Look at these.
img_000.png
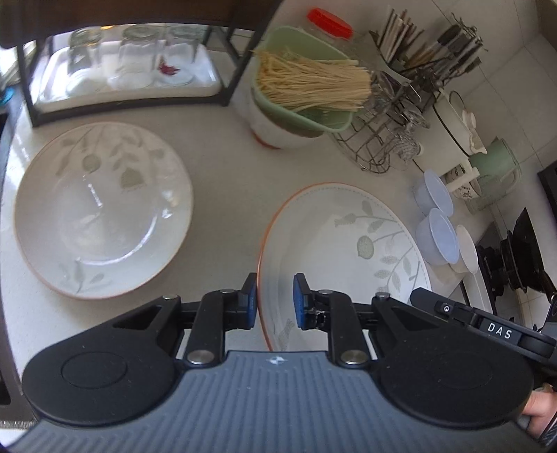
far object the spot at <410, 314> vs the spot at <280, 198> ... The spot at <280, 198>
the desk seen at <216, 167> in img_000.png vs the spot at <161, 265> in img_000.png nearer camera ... The spot at <161, 265> in img_000.png
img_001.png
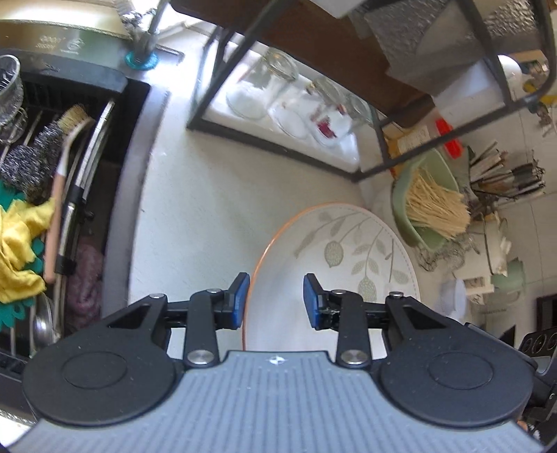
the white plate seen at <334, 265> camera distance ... 21.5 centimeters
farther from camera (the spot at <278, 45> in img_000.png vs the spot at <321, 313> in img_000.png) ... The spot at <278, 45> in img_000.png
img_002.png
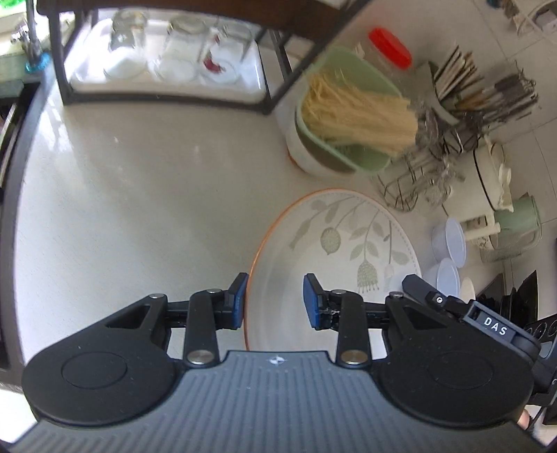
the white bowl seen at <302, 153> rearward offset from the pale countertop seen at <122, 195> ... 6.2 centimeters
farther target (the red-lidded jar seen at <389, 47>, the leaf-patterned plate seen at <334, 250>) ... The red-lidded jar
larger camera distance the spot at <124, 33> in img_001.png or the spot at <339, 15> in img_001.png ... The spot at <124, 33> in img_001.png
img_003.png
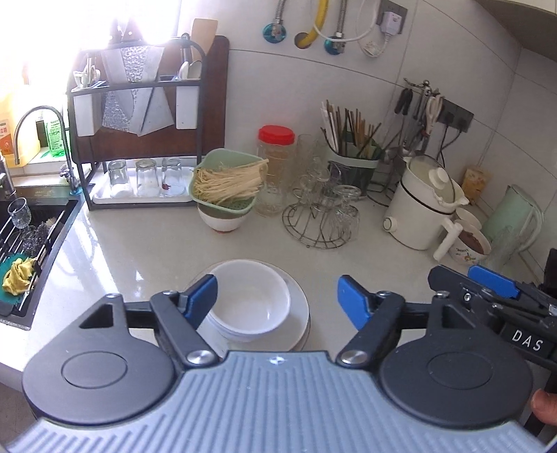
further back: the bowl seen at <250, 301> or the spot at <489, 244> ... The spot at <489, 244>
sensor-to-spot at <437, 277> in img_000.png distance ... 44.3 centimeters
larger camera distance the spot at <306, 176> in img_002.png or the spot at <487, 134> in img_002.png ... The spot at <487, 134> in img_002.png
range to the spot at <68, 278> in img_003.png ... 36.8 centimeters
